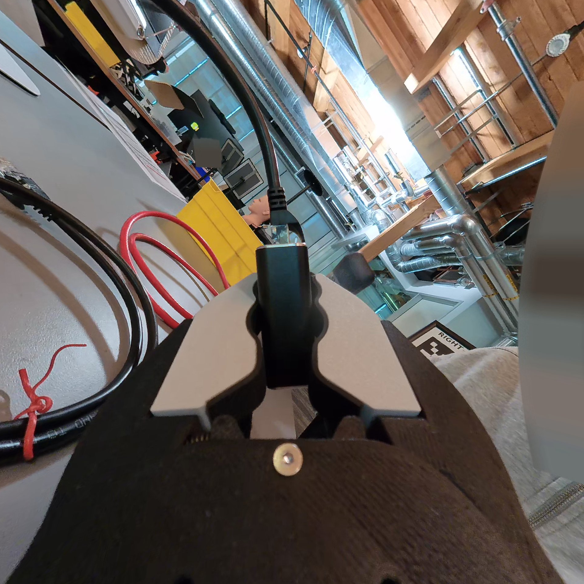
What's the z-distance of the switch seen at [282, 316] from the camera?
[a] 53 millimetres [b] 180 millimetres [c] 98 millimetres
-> c
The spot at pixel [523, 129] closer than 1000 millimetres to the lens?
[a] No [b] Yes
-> a
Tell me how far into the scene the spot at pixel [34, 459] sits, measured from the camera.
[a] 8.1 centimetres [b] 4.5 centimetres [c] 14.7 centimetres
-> a
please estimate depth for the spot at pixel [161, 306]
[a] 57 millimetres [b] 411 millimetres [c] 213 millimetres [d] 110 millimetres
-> c
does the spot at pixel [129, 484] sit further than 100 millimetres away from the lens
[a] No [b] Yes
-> a
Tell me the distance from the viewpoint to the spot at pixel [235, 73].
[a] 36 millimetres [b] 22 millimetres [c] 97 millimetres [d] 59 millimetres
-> c
